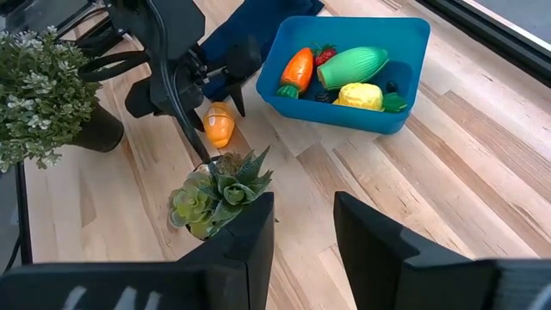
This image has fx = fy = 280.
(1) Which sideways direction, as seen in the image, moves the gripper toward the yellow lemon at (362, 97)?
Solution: right
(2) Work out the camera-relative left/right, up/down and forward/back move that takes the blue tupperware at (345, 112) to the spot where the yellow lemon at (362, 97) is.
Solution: right 2.0 centimetres, up 1.8 centimetres and forward 0.5 centimetres
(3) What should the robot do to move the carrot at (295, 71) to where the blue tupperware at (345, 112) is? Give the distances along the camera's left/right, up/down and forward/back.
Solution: right 5.4 centimetres, down 6.6 centimetres and back 6.4 centimetres
